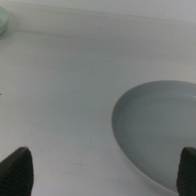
Range to the grey bowl @ (187, 130)? Roughly is fine. Spell it out.
Three hundred six millimetres
Estimate depth: the spot at pixel (167, 119). Roughly is fine. Spell it out.
Three hundred eighteen millimetres
Which is the closer of the two, the spot at pixel (134, 128) or the spot at pixel (157, 169)?
The spot at pixel (157, 169)
